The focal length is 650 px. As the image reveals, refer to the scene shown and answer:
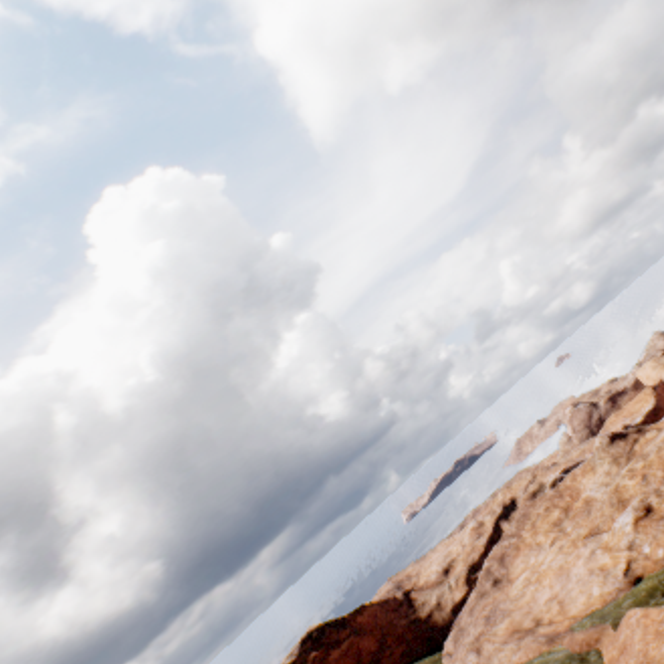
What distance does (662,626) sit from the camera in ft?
77.8

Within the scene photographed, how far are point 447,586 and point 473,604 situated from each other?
19.9 m

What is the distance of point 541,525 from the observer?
58.8 m

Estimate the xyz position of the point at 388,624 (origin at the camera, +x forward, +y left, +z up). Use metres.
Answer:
(65.52, -6.26, -29.52)

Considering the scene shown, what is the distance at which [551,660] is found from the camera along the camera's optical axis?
101ft

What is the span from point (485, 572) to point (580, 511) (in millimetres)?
10208

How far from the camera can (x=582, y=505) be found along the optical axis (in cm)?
5669

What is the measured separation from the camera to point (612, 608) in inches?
1307

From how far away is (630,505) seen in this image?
134ft

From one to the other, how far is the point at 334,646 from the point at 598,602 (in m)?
32.8

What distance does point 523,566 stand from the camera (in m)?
53.8

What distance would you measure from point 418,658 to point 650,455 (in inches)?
1167

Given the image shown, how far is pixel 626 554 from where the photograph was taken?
3823cm

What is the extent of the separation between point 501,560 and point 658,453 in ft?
64.0

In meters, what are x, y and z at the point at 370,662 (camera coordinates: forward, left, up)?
(60.95, -4.14, -30.84)

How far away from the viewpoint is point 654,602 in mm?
30172

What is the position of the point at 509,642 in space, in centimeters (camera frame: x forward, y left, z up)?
(3811, -1096, -1884)
